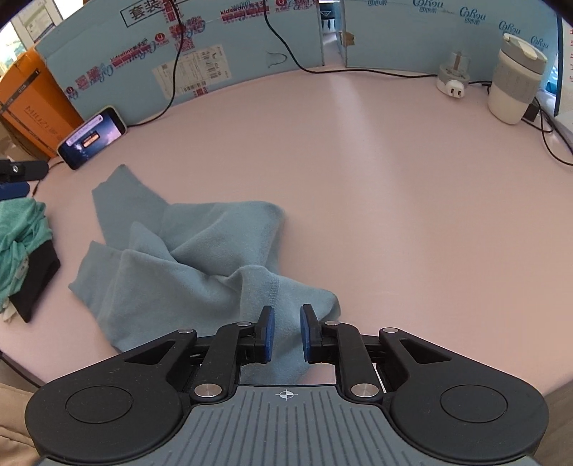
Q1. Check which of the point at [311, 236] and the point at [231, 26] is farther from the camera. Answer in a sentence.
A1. Depth comparison of the point at [311, 236] and the point at [231, 26]: the farther is the point at [231, 26].

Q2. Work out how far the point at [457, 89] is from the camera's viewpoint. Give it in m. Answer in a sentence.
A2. In this image, the depth of the point at [457, 89] is roughly 0.304 metres.

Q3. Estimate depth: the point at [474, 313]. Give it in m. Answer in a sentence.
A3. The point at [474, 313] lies at roughly 0.196 metres from the camera.

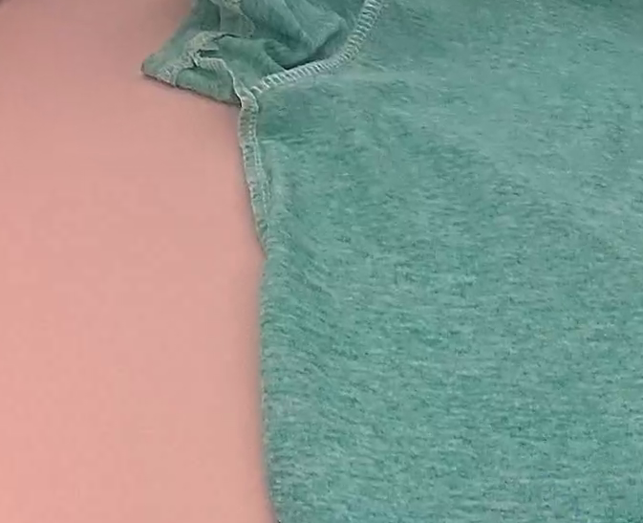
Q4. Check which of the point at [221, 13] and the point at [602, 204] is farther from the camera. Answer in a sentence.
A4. Depth comparison of the point at [221, 13] and the point at [602, 204]: the farther is the point at [221, 13].

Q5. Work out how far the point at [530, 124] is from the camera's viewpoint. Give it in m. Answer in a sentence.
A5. In this image, the depth of the point at [530, 124] is roughly 0.264 metres.

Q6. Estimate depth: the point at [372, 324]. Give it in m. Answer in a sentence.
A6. The point at [372, 324] lies at roughly 0.206 metres from the camera.

